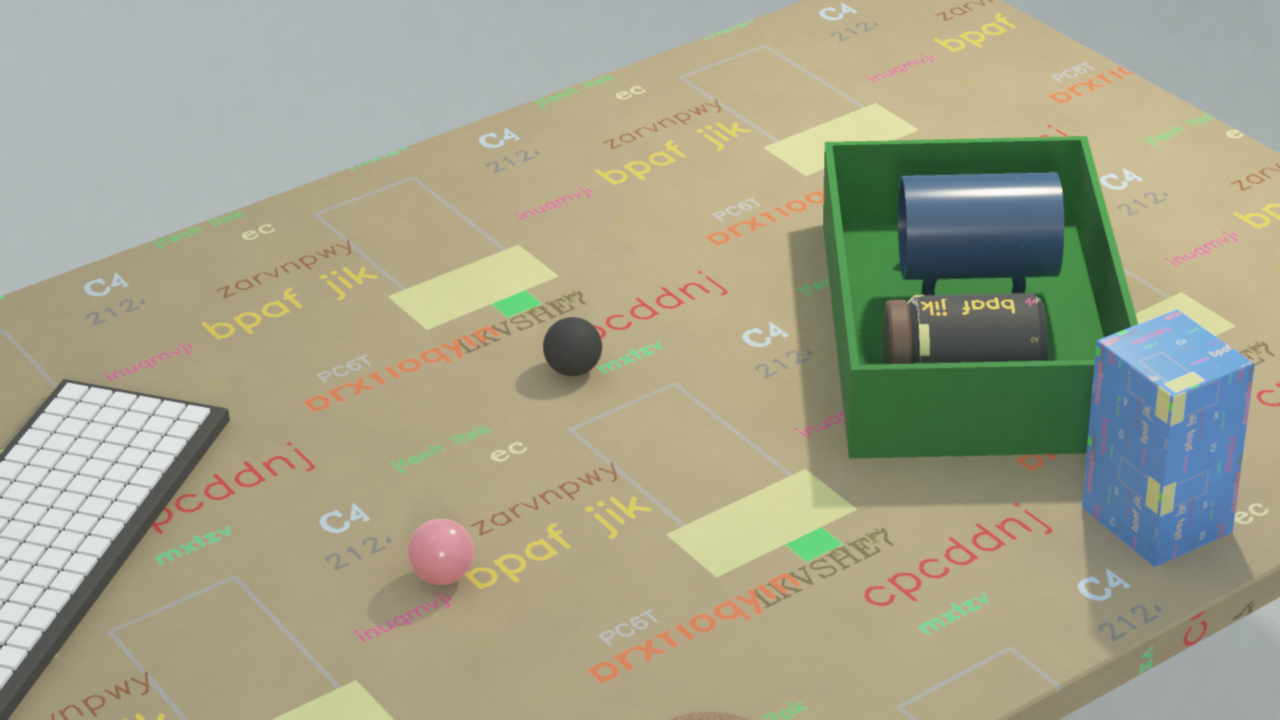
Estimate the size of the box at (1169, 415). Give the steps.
Real size ≈ 16.6 cm
Endpoints: (1156, 565), (1179, 310)
Size in the image = √((1179 - 1156)² + (565 - 310)²) = 256 px
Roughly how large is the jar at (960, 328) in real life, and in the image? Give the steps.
Real size ≈ 11.2 cm
Endpoints: (883, 330), (1046, 326)
Size in the image = √((1046 - 883)² + (330 - 326)²) = 163 px
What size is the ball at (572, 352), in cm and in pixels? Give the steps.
Real size ≈ 4.1 cm
Endpoints: (572, 317), (572, 375)
Size in the image = 375 - 317 = 58 px
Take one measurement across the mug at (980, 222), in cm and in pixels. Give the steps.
Real size ≈ 7.4 cm
Endpoints: (979, 174), (982, 278)
Size in the image = √((982 - 979)² + (278 - 174)²) = 104 px
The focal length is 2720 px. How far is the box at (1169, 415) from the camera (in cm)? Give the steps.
Depth = focal length × real size / size in the image = 2720 × 16.6 / 256 = 176.4 cm
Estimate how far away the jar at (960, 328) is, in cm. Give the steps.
Depth = focal length × real size / size in the image = 2720 × 11.2 / 163 = 186.9 cm
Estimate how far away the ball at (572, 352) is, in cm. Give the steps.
Depth = focal length × real size / size in the image = 2720 × 4.1 / 58 = 192.3 cm
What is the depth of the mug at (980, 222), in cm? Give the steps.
Depth = focal length × real size / size in the image = 2720 × 7.4 / 104 = 193.5 cm
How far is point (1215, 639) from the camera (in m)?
2.702
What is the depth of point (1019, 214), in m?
1.933
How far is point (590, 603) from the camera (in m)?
1.752
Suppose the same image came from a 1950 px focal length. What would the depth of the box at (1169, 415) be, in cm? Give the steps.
Depth = focal length × real size / size in the image = 1950 × 16.6 / 256 = 126.4 cm
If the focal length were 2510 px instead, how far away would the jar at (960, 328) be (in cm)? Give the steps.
Depth = focal length × real size / size in the image = 2510 × 11.2 / 163 = 172.5 cm
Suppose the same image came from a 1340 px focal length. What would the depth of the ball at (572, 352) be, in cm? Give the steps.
Depth = focal length × real size / size in the image = 1340 × 4.1 / 58 = 94.7 cm
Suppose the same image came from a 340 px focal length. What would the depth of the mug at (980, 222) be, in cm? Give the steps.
Depth = focal length × real size / size in the image = 340 × 7.4 / 104 = 24.2 cm
